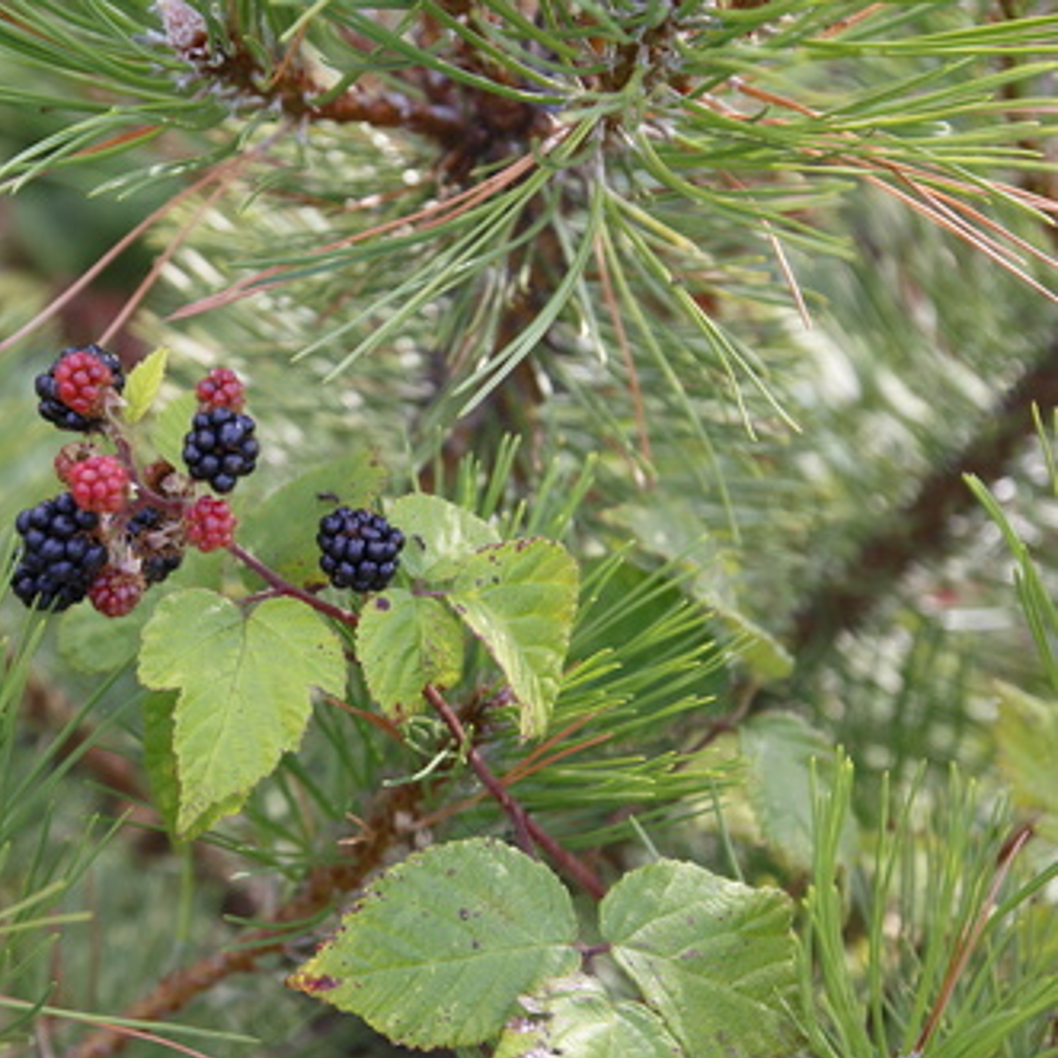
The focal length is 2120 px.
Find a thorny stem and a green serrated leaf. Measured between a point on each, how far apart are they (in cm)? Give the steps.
Thorny stem: pixel (516, 807), depth ≈ 45.1 cm
Green serrated leaf: pixel (449, 944), depth ≈ 41.4 cm
Offset across the image ≈ 2.8 cm
Depth offset = 45.1 - 41.4 = 3.7 cm
Distance = sqrt(offset across the image^2 + depth offset^2) = sqrt(2.8^2 + 3.7^2) = 4.6 cm
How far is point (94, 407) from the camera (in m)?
0.424
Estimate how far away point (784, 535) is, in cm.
65.2
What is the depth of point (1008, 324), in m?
0.653
